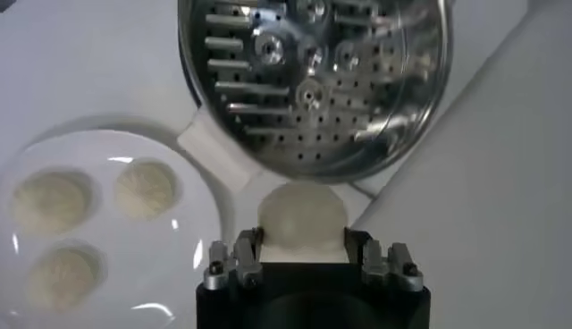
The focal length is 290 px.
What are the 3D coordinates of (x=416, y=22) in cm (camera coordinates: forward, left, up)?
(35.8, -15.7, 17.6)

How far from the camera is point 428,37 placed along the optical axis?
35.0cm

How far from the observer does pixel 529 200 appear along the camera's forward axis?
1.646ft

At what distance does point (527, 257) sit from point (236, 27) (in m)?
0.61

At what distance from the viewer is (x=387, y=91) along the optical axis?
39.7cm

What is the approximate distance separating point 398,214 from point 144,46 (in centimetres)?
53.3

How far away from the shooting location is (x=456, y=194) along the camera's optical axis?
1.851ft

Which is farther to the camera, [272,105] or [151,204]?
[151,204]

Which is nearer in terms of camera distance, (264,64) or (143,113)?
(264,64)

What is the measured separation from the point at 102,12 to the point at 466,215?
0.68m

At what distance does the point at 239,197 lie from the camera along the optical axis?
0.50m

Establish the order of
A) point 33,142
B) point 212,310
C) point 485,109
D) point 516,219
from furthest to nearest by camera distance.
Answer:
1. point 485,109
2. point 516,219
3. point 33,142
4. point 212,310

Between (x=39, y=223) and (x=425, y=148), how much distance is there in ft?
2.24

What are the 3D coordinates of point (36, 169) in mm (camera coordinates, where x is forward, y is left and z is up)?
(392, 342, -5)

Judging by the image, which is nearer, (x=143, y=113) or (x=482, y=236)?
(x=143, y=113)

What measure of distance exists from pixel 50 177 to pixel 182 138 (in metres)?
0.26

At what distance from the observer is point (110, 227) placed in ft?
1.44

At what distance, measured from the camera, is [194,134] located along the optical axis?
287mm

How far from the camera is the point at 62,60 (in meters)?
0.40

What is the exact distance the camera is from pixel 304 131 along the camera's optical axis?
0.37 metres

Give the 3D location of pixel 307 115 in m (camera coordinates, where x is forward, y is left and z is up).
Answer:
(0.368, -0.022, 0.063)

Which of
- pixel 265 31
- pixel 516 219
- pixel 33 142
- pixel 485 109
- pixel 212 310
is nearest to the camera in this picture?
pixel 212 310

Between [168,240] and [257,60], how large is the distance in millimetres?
315
